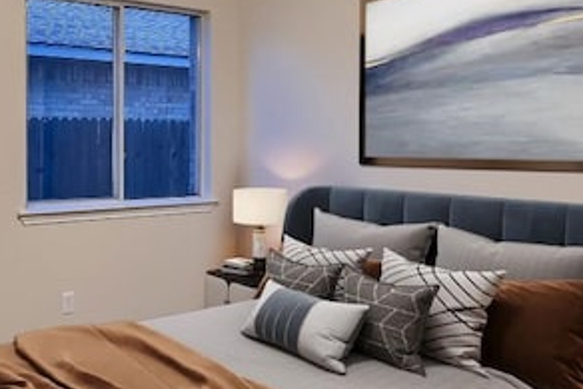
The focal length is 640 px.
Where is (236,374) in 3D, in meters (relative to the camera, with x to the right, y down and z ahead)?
(-0.19, 0.58, 2.14)

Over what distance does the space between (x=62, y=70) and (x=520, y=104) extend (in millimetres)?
2474

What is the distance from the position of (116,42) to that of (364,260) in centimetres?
212

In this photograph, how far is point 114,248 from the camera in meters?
3.75

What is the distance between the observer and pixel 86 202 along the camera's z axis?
3785mm

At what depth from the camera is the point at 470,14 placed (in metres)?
3.05

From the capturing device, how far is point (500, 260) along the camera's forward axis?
2626 mm

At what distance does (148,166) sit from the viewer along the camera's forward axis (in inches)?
162

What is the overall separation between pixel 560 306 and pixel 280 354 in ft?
3.10

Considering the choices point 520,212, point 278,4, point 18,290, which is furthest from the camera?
point 278,4

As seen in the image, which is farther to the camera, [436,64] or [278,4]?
[278,4]

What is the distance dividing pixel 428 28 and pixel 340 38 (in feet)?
1.87

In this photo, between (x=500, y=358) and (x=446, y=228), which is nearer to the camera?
(x=500, y=358)

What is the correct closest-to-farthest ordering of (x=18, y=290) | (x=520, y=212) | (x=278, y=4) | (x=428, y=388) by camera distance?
1. (x=428, y=388)
2. (x=520, y=212)
3. (x=18, y=290)
4. (x=278, y=4)

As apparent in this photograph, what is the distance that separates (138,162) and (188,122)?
47 centimetres

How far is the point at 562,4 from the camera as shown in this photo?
2.75m

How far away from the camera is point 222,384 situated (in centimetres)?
195

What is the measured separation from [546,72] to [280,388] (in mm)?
1720

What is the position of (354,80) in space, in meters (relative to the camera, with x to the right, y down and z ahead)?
(0.33, -0.63, 3.57)

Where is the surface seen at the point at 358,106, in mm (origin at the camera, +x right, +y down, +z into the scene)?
(346, -486, 3550)

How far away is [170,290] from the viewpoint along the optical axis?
13.2 ft

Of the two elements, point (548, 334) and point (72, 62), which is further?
point (72, 62)

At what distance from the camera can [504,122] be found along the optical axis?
117 inches
